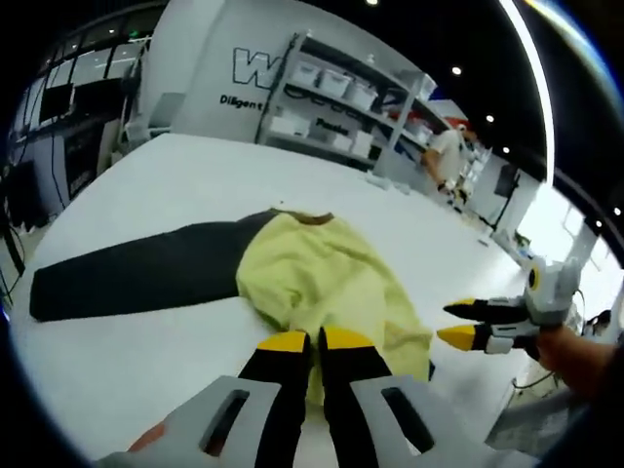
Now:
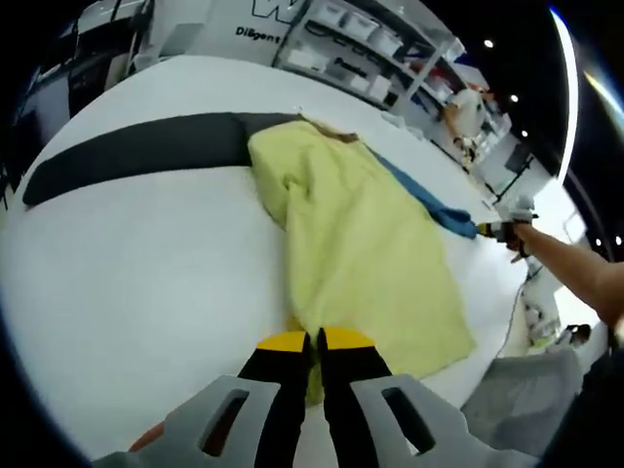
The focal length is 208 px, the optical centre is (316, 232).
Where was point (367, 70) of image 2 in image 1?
[347, 127]
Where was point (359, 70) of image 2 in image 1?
[340, 128]
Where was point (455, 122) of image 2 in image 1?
[438, 168]
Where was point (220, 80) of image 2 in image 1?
[202, 171]
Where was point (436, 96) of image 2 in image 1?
[417, 140]
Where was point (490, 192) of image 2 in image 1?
[485, 224]
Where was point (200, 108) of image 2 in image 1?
[182, 217]
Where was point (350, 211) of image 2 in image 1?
hidden
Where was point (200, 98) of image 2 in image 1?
[181, 202]
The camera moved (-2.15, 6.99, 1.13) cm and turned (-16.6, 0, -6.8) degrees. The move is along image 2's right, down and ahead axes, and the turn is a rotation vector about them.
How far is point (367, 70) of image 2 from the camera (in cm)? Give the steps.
Match in image 1: (347, 127)
Lens distortion: too large to triangulate
Estimated depth: about 212.1 cm
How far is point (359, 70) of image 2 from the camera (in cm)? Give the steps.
Match in image 1: (340, 128)
Lens distortion: too large to triangulate
Estimated depth: about 210.8 cm
